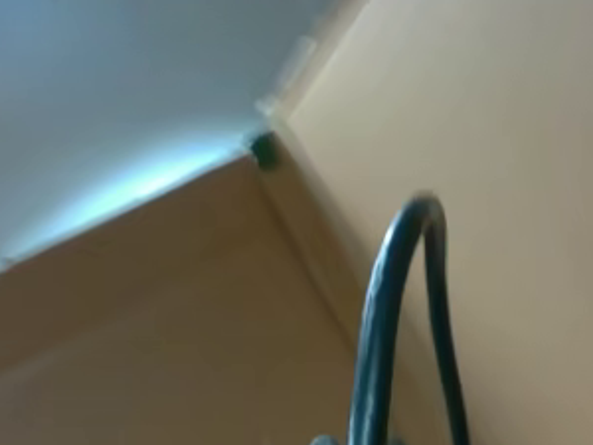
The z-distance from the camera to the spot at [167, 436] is 933 millimeters.
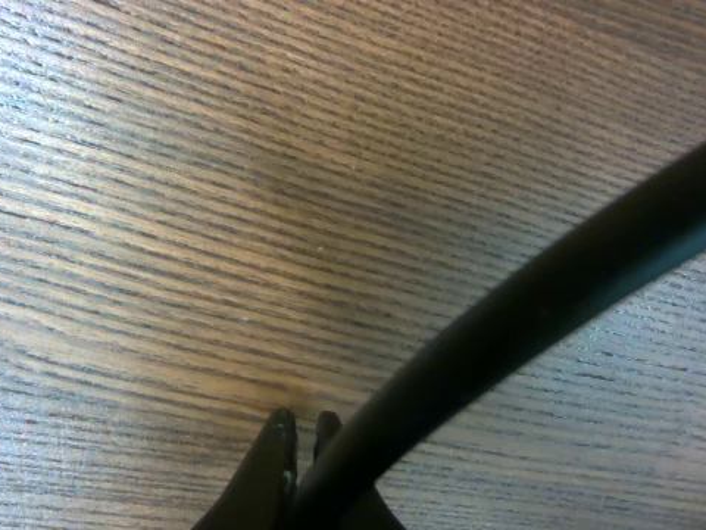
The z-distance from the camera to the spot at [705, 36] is 111 millimeters.
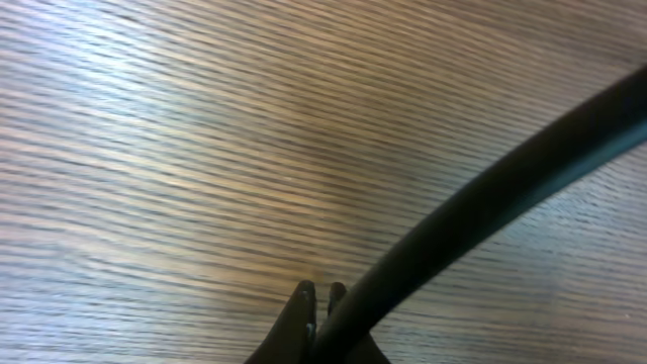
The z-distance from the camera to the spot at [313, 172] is 100 millimeters.
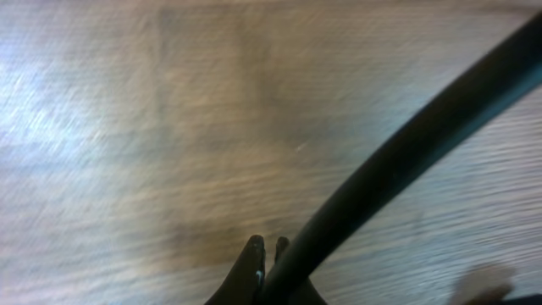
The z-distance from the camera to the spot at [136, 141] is 95 millimeters.
